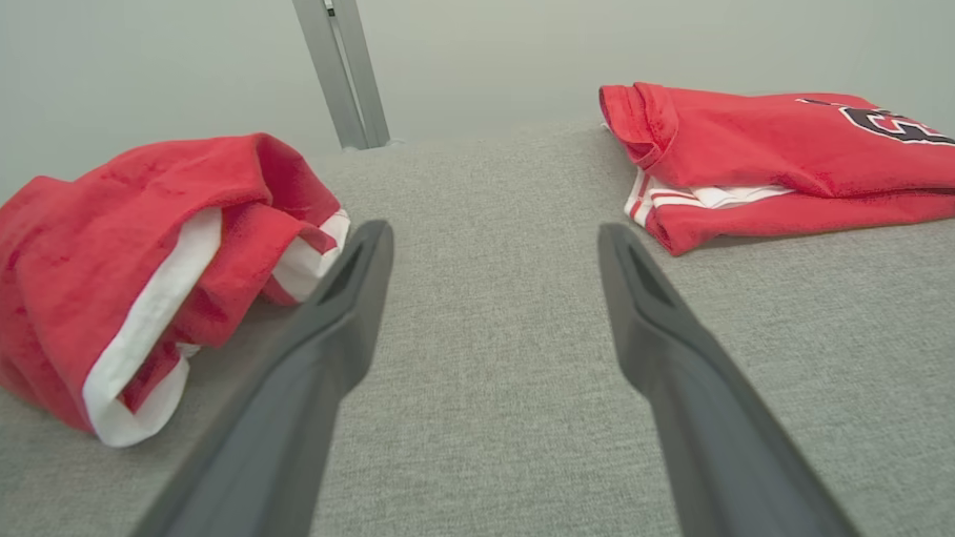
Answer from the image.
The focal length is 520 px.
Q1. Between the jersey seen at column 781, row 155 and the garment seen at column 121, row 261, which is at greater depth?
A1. the jersey

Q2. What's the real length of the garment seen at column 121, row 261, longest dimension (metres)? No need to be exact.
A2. approx. 0.17 metres

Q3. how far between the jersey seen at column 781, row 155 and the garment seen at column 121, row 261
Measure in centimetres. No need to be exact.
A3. approx. 35 centimetres

